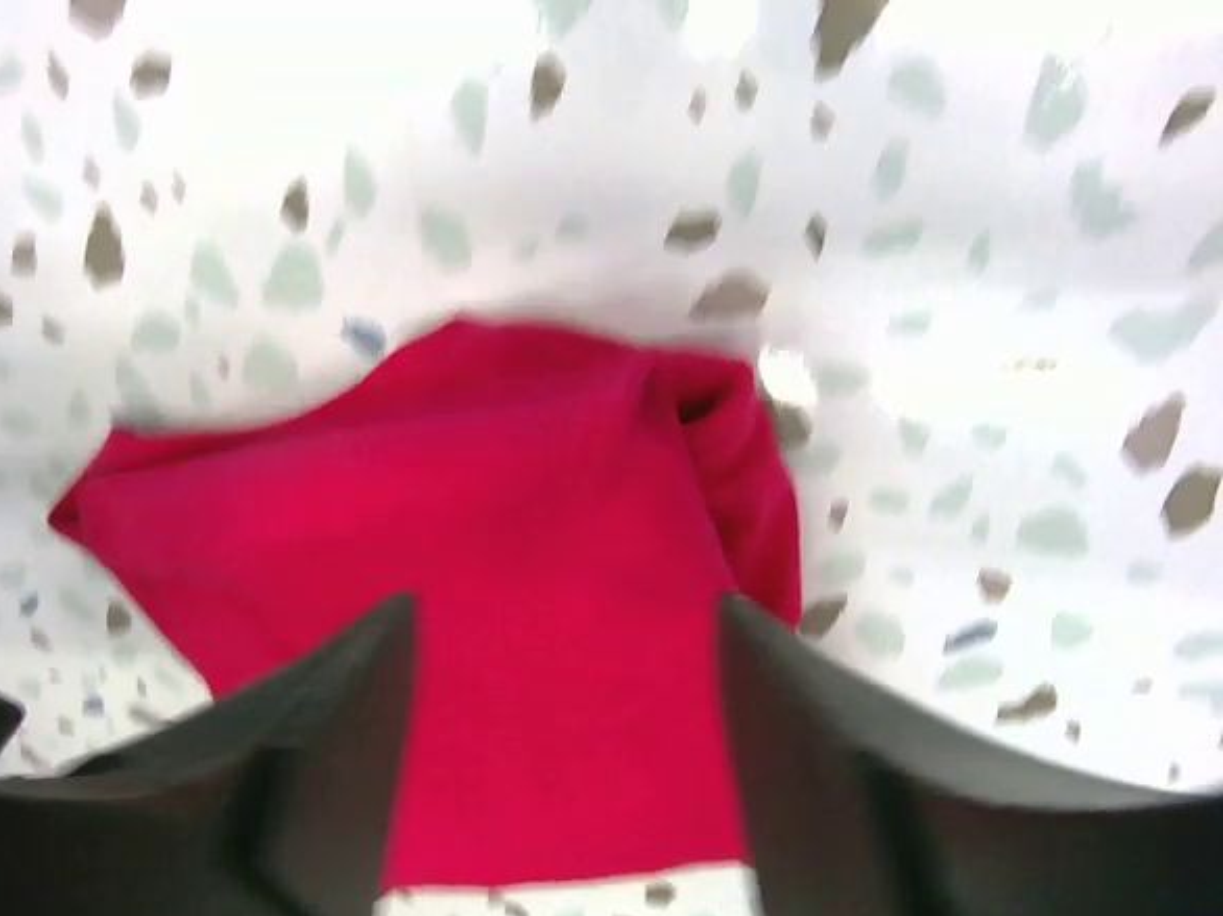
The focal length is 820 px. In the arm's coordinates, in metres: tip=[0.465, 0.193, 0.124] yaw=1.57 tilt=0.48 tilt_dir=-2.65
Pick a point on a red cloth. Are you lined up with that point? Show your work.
Red cloth: pixel (566, 489)
Going straight down, the gripper lands at: (634, 459)
Gap right in the picture ≈ -0.018 m
Gap up in the picture ≈ -0.010 m
Picture right, in the arm's axes = (cos(yaw), sin(yaw)) = (cos(1.57), sin(1.57)) = (0.001, 1.000)
Picture up, in the arm's axes = (-sin(yaw), cos(yaw)) = (-1.000, 0.001)
Move = gap right × picture right + gap up × picture up = -0.018 × (0.001, 1.000) + (-0.010) × (-1.000, 0.001) = (0.010, -0.018) m
Target = tip + move = (0.465, 0.193) + (0.010, -0.018) = (0.475, 0.175) m
Distance to move = √(0.010² + (-0.018)²) = 0.021 m
Lined up (within 0.02 m)? 0.021 ≥ 0.02, so no
